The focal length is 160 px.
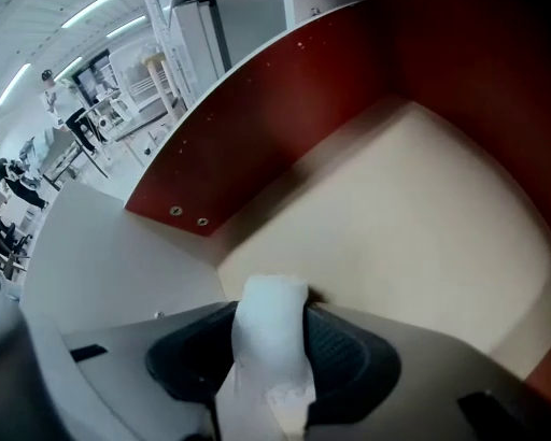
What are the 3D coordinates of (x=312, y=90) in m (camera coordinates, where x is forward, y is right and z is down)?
(0.107, 0.029, -0.100)

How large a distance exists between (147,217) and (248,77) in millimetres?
137

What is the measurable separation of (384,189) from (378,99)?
0.338 feet

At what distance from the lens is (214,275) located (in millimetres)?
153

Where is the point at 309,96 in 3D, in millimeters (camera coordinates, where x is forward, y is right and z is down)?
(109, 27, -97)

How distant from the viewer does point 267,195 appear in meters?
0.156

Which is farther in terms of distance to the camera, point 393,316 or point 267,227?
point 267,227

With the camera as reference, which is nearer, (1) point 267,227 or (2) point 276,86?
(2) point 276,86

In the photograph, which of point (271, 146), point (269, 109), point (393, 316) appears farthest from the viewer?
point (271, 146)

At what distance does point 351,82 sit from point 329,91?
24 millimetres

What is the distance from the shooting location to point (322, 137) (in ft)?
0.468

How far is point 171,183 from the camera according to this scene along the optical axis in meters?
0.115

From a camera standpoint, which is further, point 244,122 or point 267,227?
point 267,227

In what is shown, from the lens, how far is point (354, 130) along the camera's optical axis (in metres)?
0.134

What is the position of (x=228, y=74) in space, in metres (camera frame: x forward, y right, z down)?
(0.081, -0.028, -0.092)

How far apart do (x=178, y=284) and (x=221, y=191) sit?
0.288ft

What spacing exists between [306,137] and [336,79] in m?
0.055

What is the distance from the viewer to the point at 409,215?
0.097 m

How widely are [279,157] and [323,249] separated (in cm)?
8.7

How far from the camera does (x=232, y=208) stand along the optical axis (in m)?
0.162

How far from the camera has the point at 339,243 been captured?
11.4 cm

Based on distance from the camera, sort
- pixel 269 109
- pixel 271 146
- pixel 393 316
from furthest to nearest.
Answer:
pixel 271 146
pixel 269 109
pixel 393 316

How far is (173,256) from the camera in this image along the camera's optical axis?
0.417 ft
